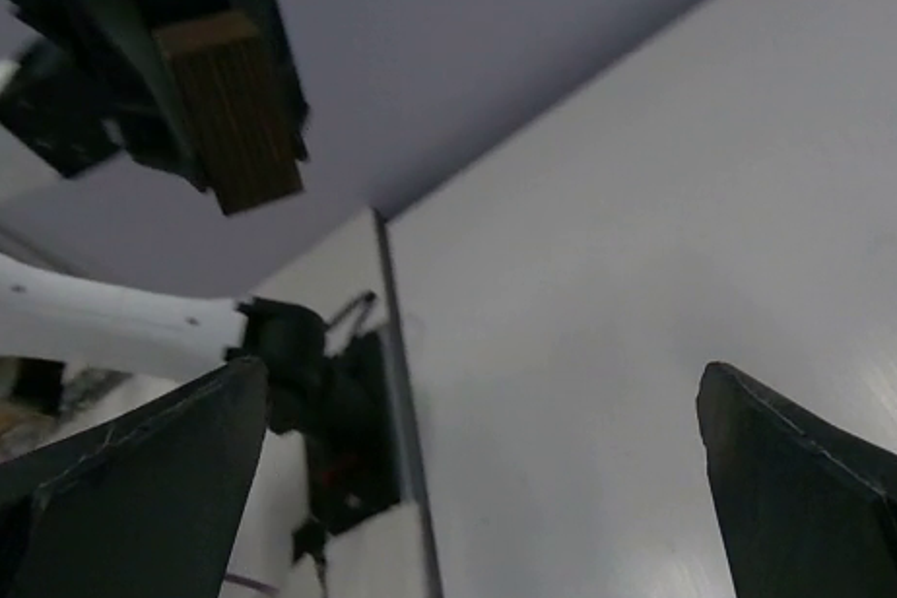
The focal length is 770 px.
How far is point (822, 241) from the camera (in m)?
0.527
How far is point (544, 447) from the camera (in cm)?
56.1
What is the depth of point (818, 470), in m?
0.091
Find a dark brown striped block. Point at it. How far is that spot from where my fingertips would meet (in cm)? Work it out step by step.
Where the fingertips would meet: pixel (481, 376), depth ≈ 14.9 cm
Dark brown striped block: pixel (218, 57), depth ≈ 24.3 cm
Ahead = object depth - fingertip depth = 24.3 - 14.9 = 9.4 cm
Right of the fingertips ≈ -8.8 cm
Down from the fingertips ≈ -9.0 cm
Distance = √(ahead² + right² + down²) = √(9.4² + (-8.8)² + (-9.0)²) = 15.7 cm
